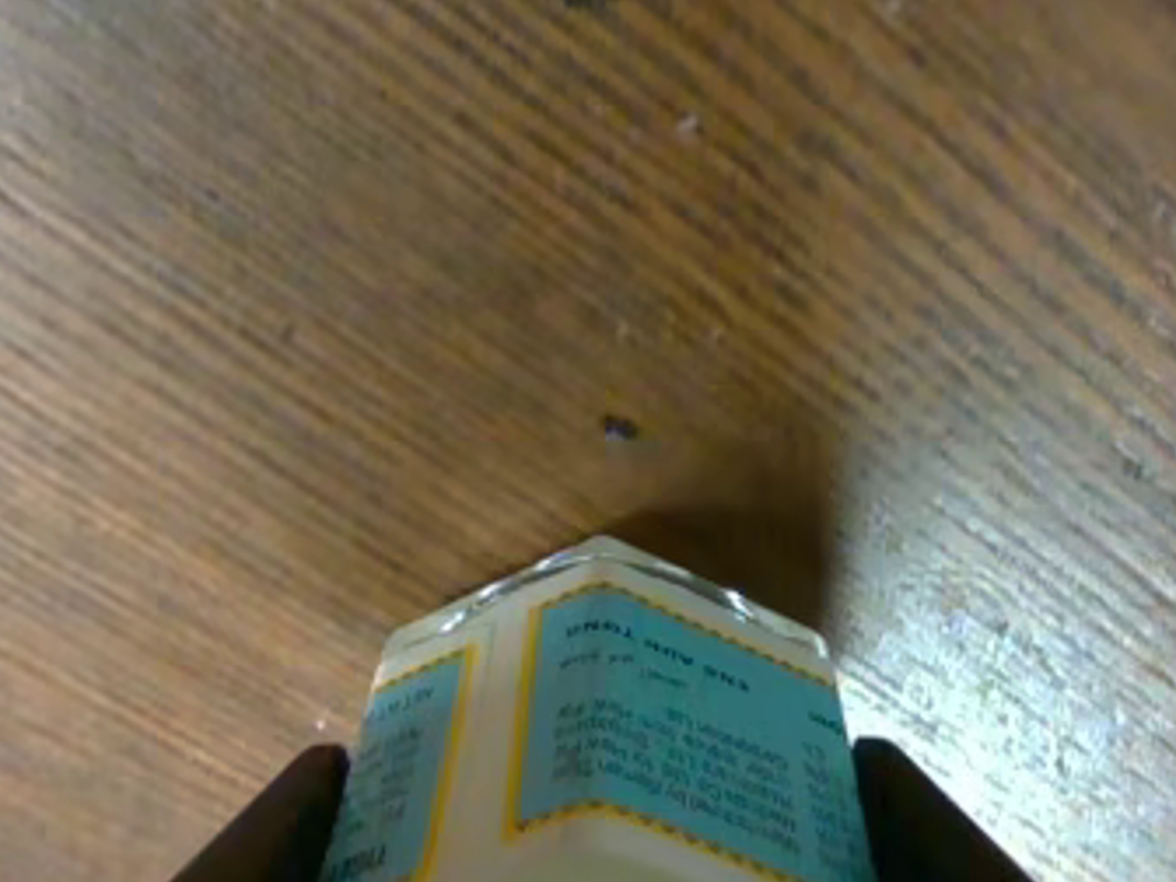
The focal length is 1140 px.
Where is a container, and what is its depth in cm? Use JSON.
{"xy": [600, 848], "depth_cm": 7.1}
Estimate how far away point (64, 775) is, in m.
0.12
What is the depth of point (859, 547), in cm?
9.7
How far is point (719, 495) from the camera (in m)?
0.10
